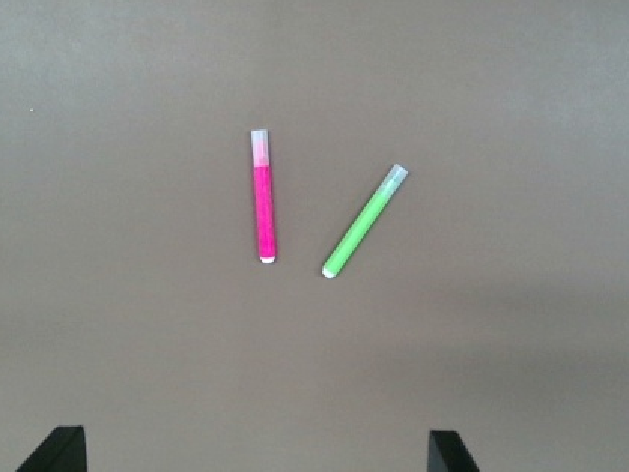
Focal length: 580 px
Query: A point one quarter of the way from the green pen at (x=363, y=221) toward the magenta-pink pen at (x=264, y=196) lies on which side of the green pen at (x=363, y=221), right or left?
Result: Left.
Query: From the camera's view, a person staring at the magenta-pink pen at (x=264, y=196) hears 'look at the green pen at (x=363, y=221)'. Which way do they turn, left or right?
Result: Right.
